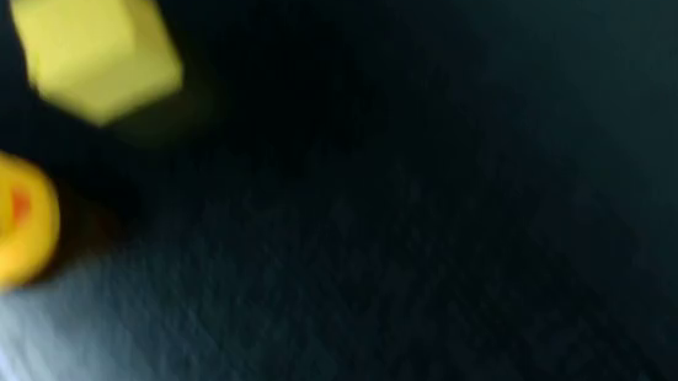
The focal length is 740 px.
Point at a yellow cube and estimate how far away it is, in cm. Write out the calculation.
Position in the image: (100, 49)
Edges: (28, 72), (158, 10)
Span in the image = √((158 - 28)² + (72 - 10)²) = 144 px
True span ≈ 4.7 cm
Distance from the camera = focal length · true span / span in the image = 740 · 4.7 / 144 = 24.2 cm
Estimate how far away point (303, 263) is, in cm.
23.7
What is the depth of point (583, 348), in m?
0.219
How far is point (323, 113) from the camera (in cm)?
24.6
